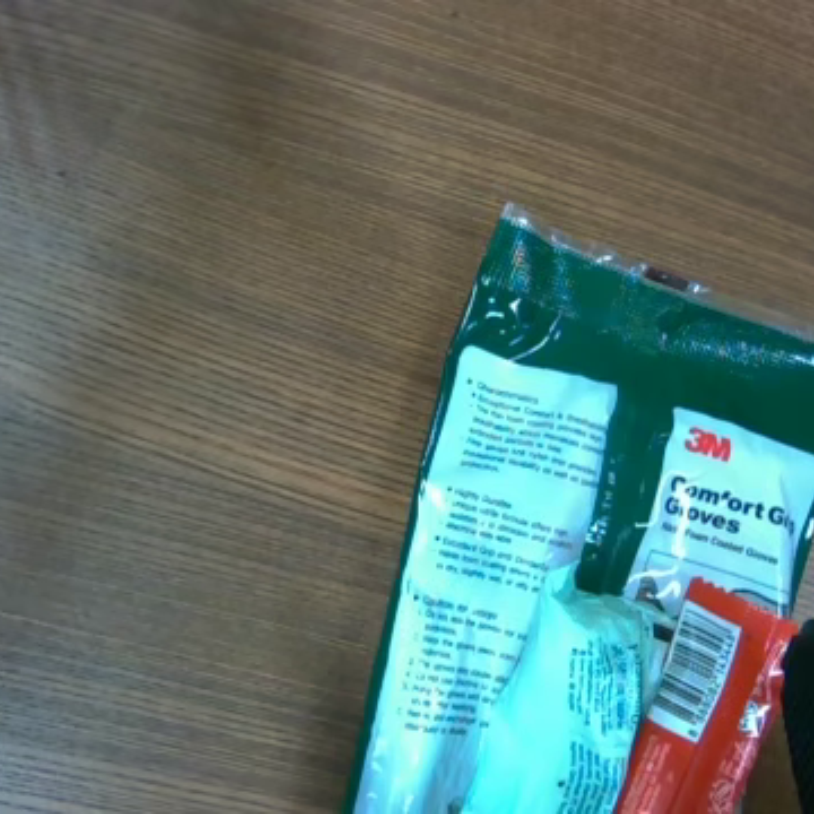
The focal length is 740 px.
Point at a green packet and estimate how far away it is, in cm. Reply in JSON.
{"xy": [634, 444], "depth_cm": 22.9}
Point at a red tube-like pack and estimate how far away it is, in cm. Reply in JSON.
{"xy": [720, 697], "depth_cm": 18.6}
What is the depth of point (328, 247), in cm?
23.8
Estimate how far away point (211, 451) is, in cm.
22.5
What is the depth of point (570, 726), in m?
0.185
